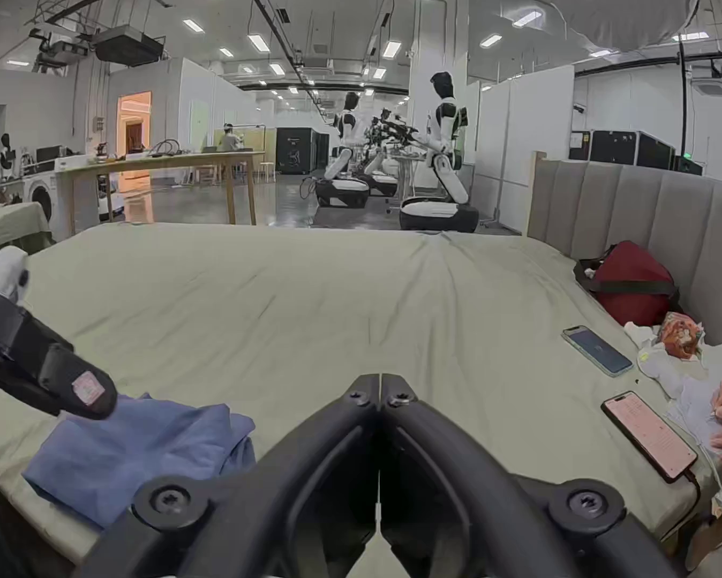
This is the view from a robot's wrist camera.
**Looking at this photo, would you say point 197,173 is nearer to the camera than point 344,154? True or false?**
false

**What distance separates point 301,271 from the camera (m)? No need to be exact. Reply in plain English.**
About 0.7 m.

**Depth estimate for point 306,89, please. Answer in m. No need to be exact. Reply in plain English.**
I'd estimate 7.3 m.

**the camera and point 581,208 less than 0.39 m apart? True or false?**
false

**Which one is deeper in the image, point 150,47 or point 224,359? Reply in plain English.**
It would be point 150,47.

**I need the actual distance from point 306,89 to point 224,359, not the on-screen one. Answer in m. No need to be exact. Reply in plain English.**
Somewhere around 9.0 m.

**Estimate how far point 197,173 lies from point 344,154 in the physical scene. Answer in m. No need to be exact. Reply in plain English.**
Just about 4.6 m.

